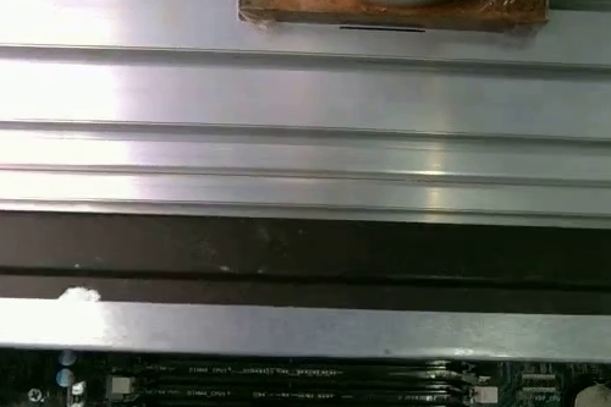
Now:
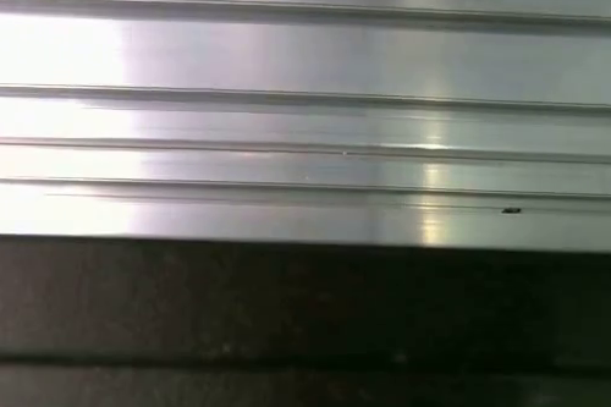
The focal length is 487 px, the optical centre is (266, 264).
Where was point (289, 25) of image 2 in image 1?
[356, 72]
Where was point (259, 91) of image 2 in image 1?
[333, 128]
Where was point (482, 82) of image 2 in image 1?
[520, 120]
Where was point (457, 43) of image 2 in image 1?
[499, 87]
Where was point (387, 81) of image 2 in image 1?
[441, 119]
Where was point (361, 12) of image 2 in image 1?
[417, 62]
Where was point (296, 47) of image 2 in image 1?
[363, 91]
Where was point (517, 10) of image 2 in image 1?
[549, 60]
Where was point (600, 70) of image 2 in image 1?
out of view
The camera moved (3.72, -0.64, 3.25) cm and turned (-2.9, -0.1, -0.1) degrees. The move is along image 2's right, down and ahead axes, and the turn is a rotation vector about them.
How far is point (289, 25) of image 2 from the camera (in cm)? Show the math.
Match in image 1: (356, 72)
Lens distortion: small
Corrected for the turn = (356, 72) rotated by (2.9, 0.1, 0.1) degrees = (359, 43)
Shift in x = 359 - 289 = 70 px
Pixels from centre = 359 - 266 = 93 px
Depth = (focal length * move right - pixels from centre * move ahead) / shift = (487 * 3.72 - 93 * 3.25) / 70 = (1811.64 - 302.25) / 70 = 1509.39 / 70 = 21.6 cm
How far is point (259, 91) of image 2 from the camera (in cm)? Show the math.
Match in image 1: (333, 128)
Lens distortion: small
Corrected for the turn = (333, 128) rotated by (2.9, 0.1, 0.1) degrees = (335, 101)
Shift in x = 335 - 259 = 76 px
Pixels from centre = 335 - 266 = 69 px
Depth = (focal length * move right - pixels from centre * move ahead) / shift = (487 * 3.72 - 69 * 3.25) / 76 = (1811.64 - 224.25) / 76 = 1587.39 / 76 = 20.9 cm
